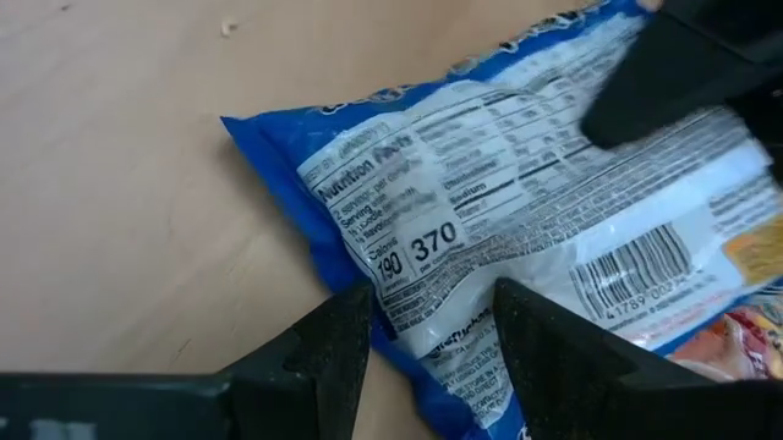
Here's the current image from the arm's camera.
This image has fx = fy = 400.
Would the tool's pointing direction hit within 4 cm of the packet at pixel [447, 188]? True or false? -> True
